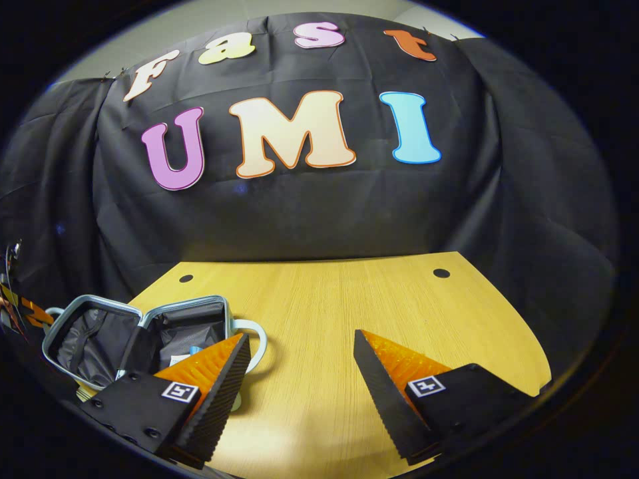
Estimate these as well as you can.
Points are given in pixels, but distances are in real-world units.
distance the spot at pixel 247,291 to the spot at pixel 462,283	68.7 centimetres
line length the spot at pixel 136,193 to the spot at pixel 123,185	10.6 centimetres
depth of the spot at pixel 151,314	36.8 centimetres
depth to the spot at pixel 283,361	35.7 centimetres
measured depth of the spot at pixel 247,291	60.5 centimetres
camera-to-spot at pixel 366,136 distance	62.2 centimetres
